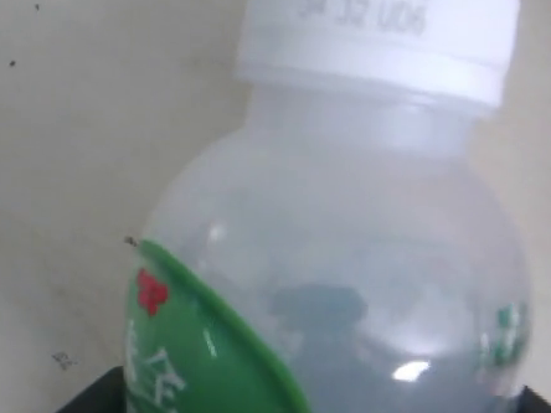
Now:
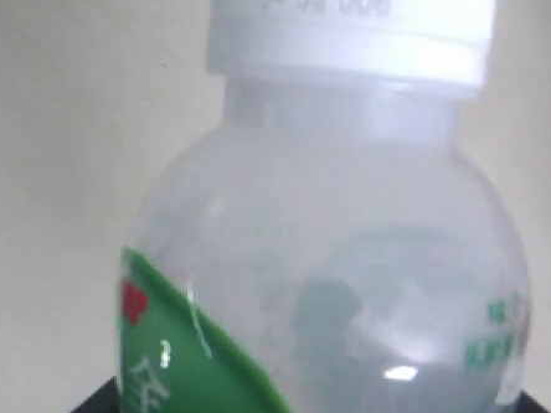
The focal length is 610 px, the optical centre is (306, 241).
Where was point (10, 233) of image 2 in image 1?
out of view
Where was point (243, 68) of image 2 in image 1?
moved
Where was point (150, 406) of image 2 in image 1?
moved
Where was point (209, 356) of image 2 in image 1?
moved
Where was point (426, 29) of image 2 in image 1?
moved
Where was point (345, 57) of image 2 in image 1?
moved
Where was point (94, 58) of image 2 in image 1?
out of view
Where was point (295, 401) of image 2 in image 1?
moved
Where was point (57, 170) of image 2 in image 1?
out of view
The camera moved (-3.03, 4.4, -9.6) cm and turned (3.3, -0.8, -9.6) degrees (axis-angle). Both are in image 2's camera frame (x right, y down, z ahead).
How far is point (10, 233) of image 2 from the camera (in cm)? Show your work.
In image 1: out of view, so can't triangulate
Estimated depth ≈ 25.1 cm
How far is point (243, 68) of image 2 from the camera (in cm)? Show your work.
In image 1: it moved, so can't triangulate
Estimated depth ≈ 7.5 cm
